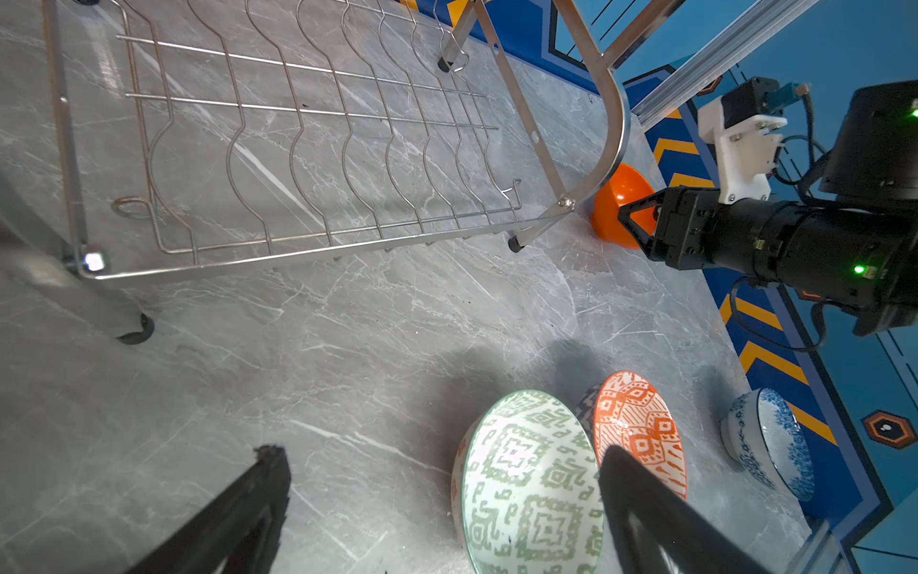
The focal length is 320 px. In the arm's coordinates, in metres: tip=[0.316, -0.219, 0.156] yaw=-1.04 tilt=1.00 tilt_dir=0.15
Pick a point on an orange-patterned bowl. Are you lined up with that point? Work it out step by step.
Orange-patterned bowl: at (623, 413)
Spot straight below the gripper: (334, 453)
Gap right in the picture ≈ 0.266 m
Gap up in the picture ≈ 0.026 m
Picture right, in the arm's axes = (cos(yaw), sin(yaw)) = (cos(-1.04), sin(-1.04)) = (0.506, -0.862)
Picture up, in the arm's axes = (-sin(yaw), cos(yaw)) = (0.862, 0.506)
Move = gap right × picture right + gap up × picture up = 0.266 × (0.506, -0.862) + 0.026 × (0.862, 0.506) = (0.157, -0.216) m
Goal = tip + move = (0.316, -0.219) + (0.157, -0.216) = (0.473, -0.435) m
Distance to move = √(0.157² + (-0.216)²) = 0.267 m
Lined up (within 0.02 m)? 0.267 ≥ 0.02, so no
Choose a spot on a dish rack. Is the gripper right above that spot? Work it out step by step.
Dish rack: at (313, 216)
Spot straight below the gripper: (334, 453)
Gap right in the picture ≈ -0.037 m
Gap up in the picture ≈ 0.156 m
Picture right, in the arm's axes = (cos(yaw), sin(yaw)) = (cos(-1.04), sin(-1.04)) = (0.506, -0.862)
Picture up, in the arm's axes = (-sin(yaw), cos(yaw)) = (0.862, 0.506)
Move = gap right × picture right + gap up × picture up = -0.037 × (0.506, -0.862) + 0.156 × (0.862, 0.506) = (0.116, 0.111) m
Goal = tip + move = (0.316, -0.219) + (0.116, 0.111) = (0.432, -0.108) m
Distance to move = √(0.116² + 0.111²) = 0.161 m
Lined up (within 0.02 m)? 0.161 ≥ 0.02, so no
